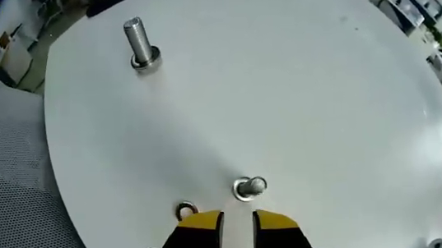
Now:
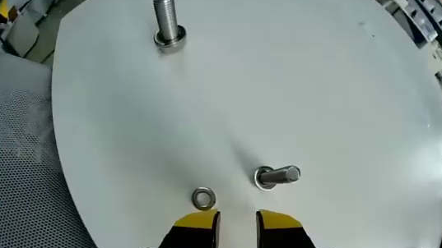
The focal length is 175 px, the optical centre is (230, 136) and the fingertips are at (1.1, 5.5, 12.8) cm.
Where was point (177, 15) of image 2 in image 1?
[147, 37]
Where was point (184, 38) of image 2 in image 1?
[159, 58]
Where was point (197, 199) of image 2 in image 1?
[180, 214]
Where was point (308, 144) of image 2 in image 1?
[291, 149]
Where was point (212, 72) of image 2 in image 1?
[188, 88]
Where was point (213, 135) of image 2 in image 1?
[192, 150]
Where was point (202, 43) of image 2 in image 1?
[178, 60]
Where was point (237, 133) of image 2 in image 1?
[215, 146]
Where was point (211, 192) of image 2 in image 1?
[194, 206]
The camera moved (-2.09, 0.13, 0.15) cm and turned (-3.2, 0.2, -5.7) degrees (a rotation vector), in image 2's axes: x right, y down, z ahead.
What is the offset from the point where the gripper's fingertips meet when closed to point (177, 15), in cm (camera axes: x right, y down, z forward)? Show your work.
Same point in image 1: (147, 37)
Lens distortion: too large to triangulate
Estimated depth ≈ 19.4 cm
Right of the camera ≈ -7.5 cm
Down from the camera ≈ -17.1 cm
From the fingertips = (right, down, depth) − fingertips = (-7.5, -17.1, 19.4) − (1.1, 5.5, 12.8) = (-8.6, -22.6, 6.6) cm
Between the fingers? no
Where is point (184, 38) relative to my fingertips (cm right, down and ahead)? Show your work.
Same point in image 1: (159, 58)
Lens distortion: too large to triangulate
Estimated depth ≈ 16.4 cm
Right of the camera ≈ -5.0 cm
Down from the camera ≈ -10.7 cm
From the fingertips = (right, down, depth) − fingertips = (-5.0, -10.7, 16.4) − (1.1, 5.5, 12.8) = (-6.1, -16.2, 3.6) cm
Between the fingers? no
